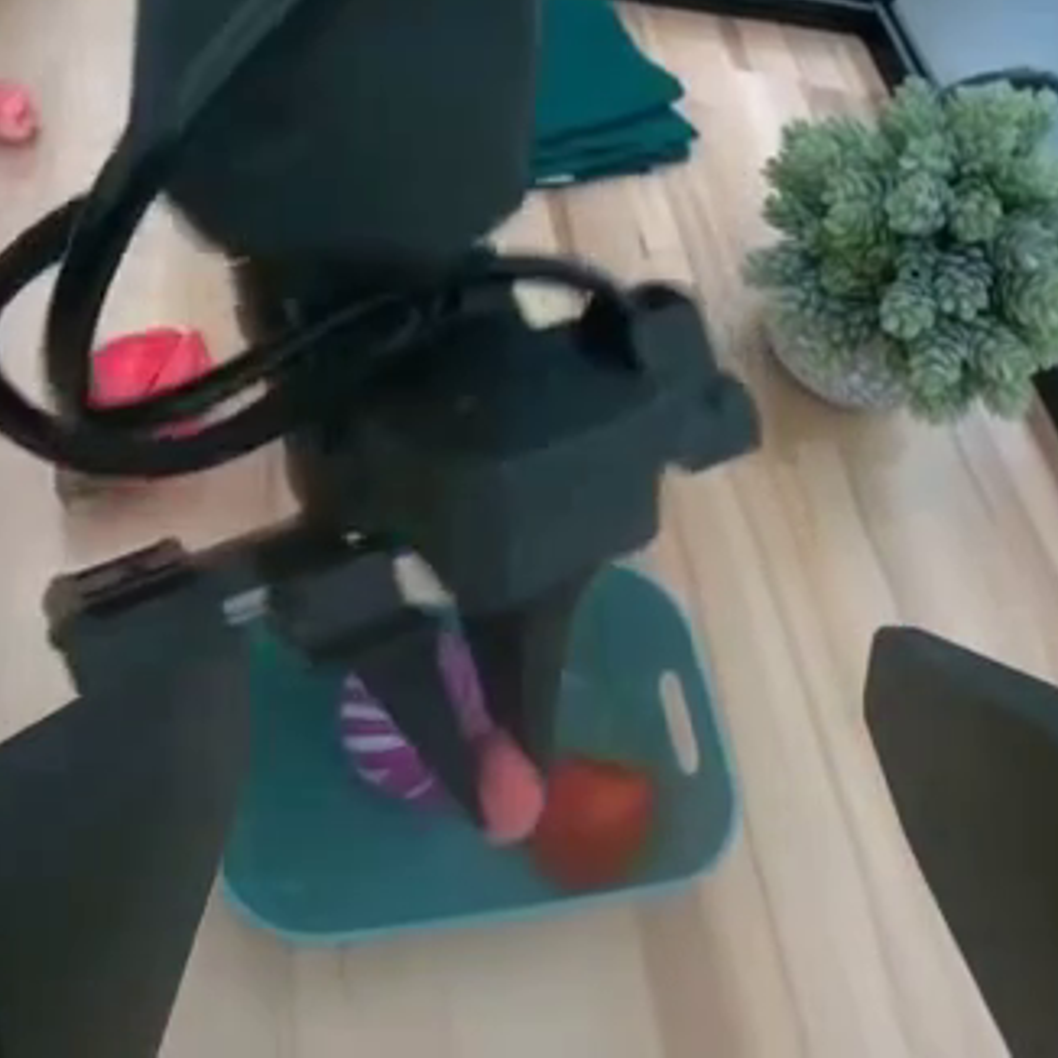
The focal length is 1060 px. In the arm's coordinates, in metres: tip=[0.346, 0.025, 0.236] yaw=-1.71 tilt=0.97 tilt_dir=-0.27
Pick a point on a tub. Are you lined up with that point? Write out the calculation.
Tub: pixel (296, 861)
Spot straight below the gripper: (352, 1009)
Error right in the picture: about -0.021 m
Error up in the picture: about 0.040 m
Picture right, in the arm's axes = (cos(yaw), sin(yaw)) = (cos(-1.71), sin(-1.71)) = (-0.139, -0.990)
Picture up, in the arm's axes = (-sin(yaw), cos(yaw)) = (0.990, -0.139)
Move = error right * picture right + error up * picture up = -0.021 * (-0.139, -0.990) + 0.040 * (0.990, -0.139) = (0.043, 0.015) m
New position = tip + move = (0.346, 0.025) + (0.043, 0.015) = (0.389, 0.040) m
Length of the move = sqrt(0.043^2 + 0.015^2) = 0.046 m
Lined up (within 0.02 m)? 0.046 >= 0.02, so no
